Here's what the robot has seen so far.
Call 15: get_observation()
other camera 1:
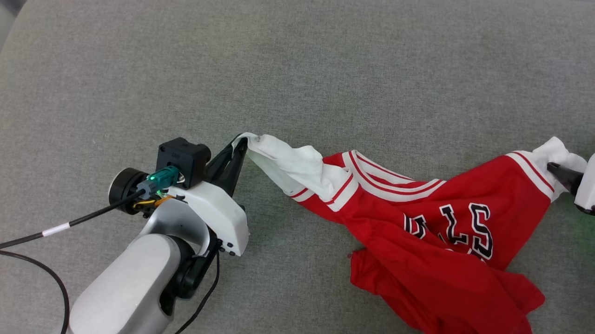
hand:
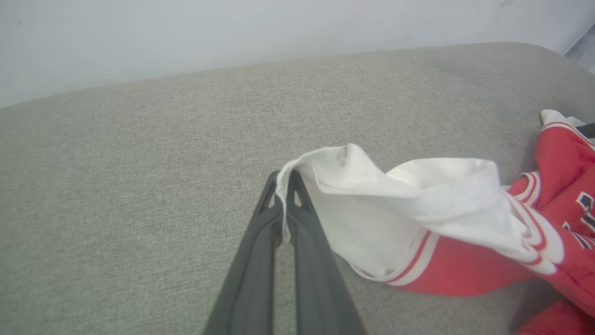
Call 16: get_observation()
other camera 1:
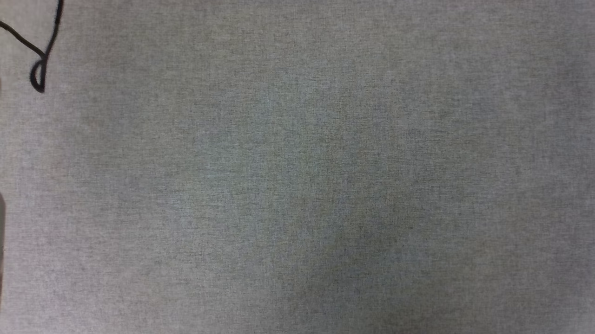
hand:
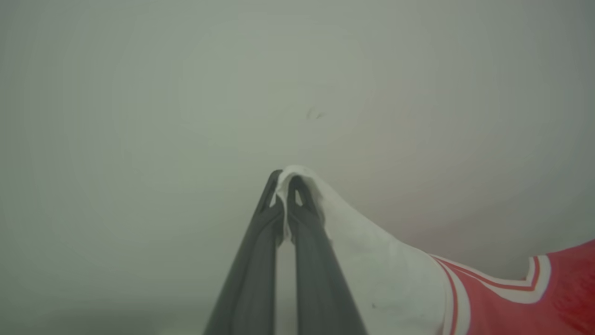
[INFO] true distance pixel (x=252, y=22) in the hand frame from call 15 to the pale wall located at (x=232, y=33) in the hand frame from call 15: 4.4 cm.
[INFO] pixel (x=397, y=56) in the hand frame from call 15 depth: 36.1 cm.
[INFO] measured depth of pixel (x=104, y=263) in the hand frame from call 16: 35.3 cm.
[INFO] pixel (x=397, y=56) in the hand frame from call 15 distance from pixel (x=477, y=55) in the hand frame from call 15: 15.4 cm.
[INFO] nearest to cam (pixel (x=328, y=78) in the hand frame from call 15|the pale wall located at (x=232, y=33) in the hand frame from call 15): Pixel (x=328, y=78) in the hand frame from call 15.
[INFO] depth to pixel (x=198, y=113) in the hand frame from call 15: 26.1 cm.
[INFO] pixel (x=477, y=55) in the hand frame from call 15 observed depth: 38.1 cm.
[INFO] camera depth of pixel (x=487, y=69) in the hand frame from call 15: 34.7 cm.
